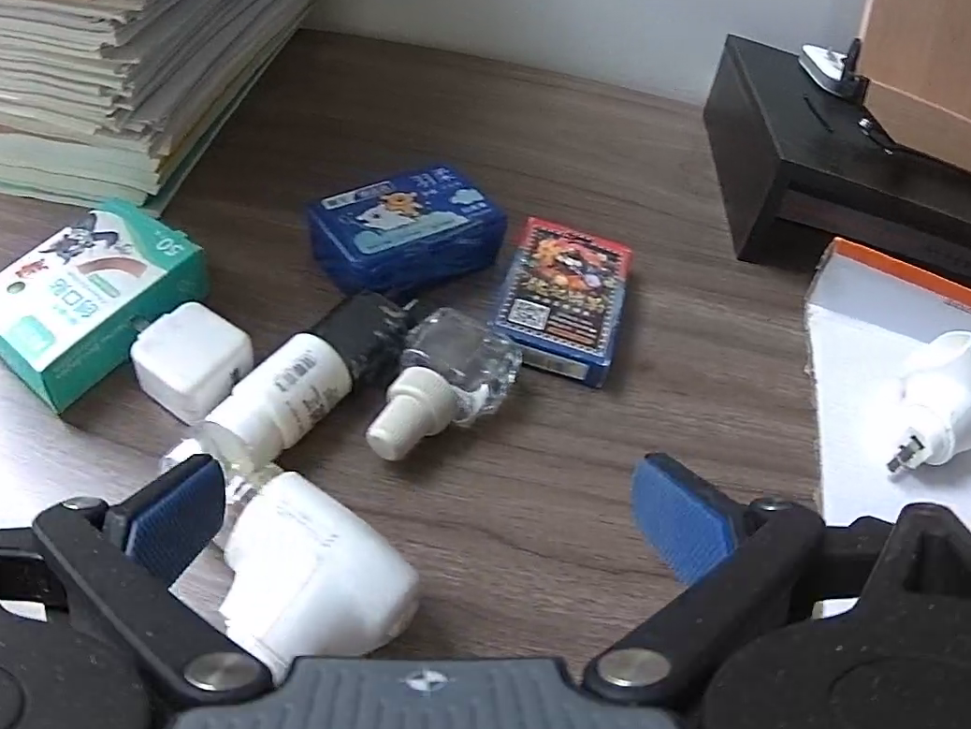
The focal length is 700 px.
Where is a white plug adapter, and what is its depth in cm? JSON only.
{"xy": [314, 573], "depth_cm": 19.8}
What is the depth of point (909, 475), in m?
0.295
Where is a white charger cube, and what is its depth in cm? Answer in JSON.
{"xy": [191, 359], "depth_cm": 27.6}
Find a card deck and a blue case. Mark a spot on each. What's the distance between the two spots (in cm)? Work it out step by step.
Card deck: pixel (564, 300), depth: about 33.8 cm
Blue case: pixel (408, 225), depth: about 34.4 cm
Gap in the image plane: about 8.5 cm
Depth gap = 34.4 - 33.8 = 0.6 cm
Total distance = sqrt(gap in the image plane^2 + depth gap^2) = sqrt(8.5^2 + 0.6^2) = 8.5 cm
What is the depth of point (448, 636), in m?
0.235
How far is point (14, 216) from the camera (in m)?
0.367
